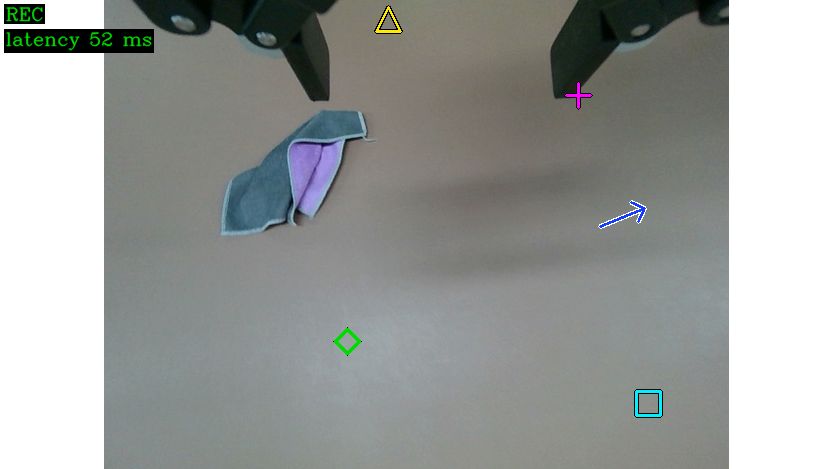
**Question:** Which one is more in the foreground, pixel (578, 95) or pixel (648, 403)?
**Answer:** pixel (648, 403)

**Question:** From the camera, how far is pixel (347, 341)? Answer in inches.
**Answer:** 21.0

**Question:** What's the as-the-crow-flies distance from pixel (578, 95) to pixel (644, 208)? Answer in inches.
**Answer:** 7.8

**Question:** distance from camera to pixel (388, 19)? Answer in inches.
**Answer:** 24.6

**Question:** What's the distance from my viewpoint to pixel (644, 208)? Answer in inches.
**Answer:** 21.4

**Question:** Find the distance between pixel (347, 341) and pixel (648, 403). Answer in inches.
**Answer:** 16.3

